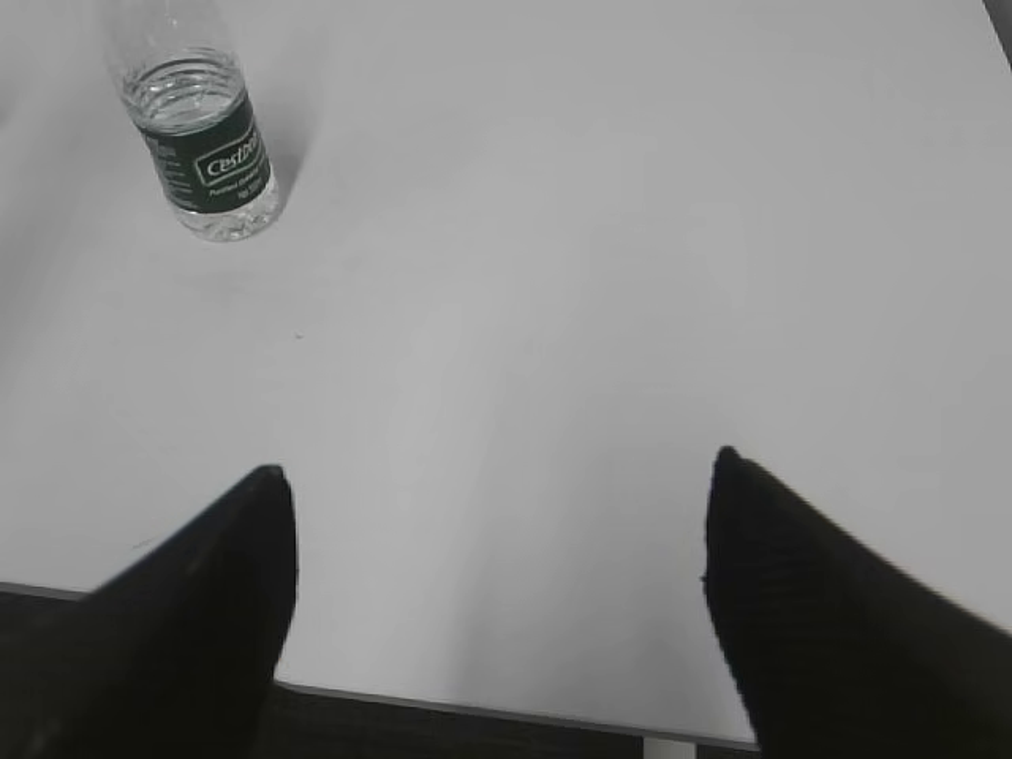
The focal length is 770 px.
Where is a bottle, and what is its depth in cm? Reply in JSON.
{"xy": [203, 133], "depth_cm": 36.9}
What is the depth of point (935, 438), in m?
0.366
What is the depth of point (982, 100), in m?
0.507
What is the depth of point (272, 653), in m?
0.110
